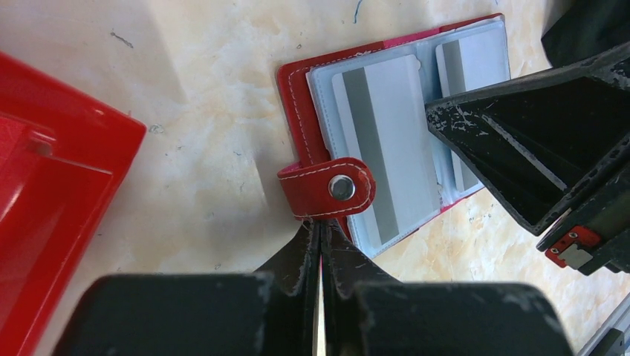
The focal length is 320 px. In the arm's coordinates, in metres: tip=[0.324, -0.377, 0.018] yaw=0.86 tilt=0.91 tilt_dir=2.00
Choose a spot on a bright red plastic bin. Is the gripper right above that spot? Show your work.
Bright red plastic bin: pixel (70, 140)
Spot straight below the gripper: (314, 217)
Error right in the image ≈ -0.085 m
Error up in the image ≈ 0.033 m
Image right, in the arm's axes = (cos(yaw), sin(yaw)) = (cos(0.86), sin(0.86)) = (0.652, 0.758)
Image up, in the arm's axes = (-sin(yaw), cos(yaw)) = (-0.758, 0.652)
Move = error right · image right + error up · image up = -0.085 · (0.652, 0.758) + 0.033 · (-0.758, 0.652) = (-0.080, -0.043) m
Goal = tip + move = (0.324, -0.377) + (-0.080, -0.043) = (0.244, -0.420) m
Length of the move = √((-0.080)² + (-0.043)²) = 0.091 m
Lined up (within 0.02 m)? 0.091 ≥ 0.02, so no
